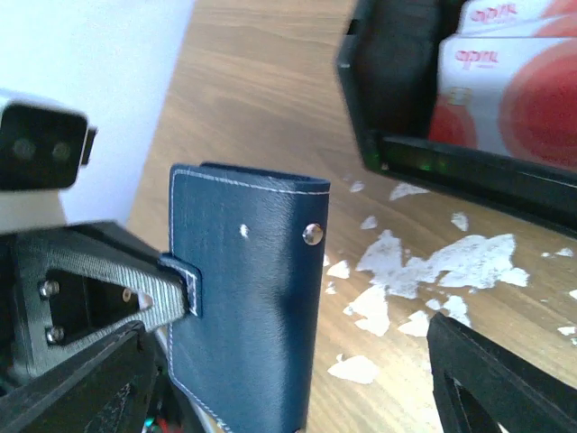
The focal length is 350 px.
Does point column 87, row 262 lie farther from the camera than point column 352, row 277?
A: No
B: Yes
A
Compute the depth of point column 501, row 400 in camera coordinates.
A: 6.7 cm
B: 3.4 cm
C: 1.7 cm
D: 0.9 cm
A
please estimate depth for point column 334, row 276
A: 75.3 cm
B: 132.6 cm
C: 42.8 cm
D: 24.3 cm
D
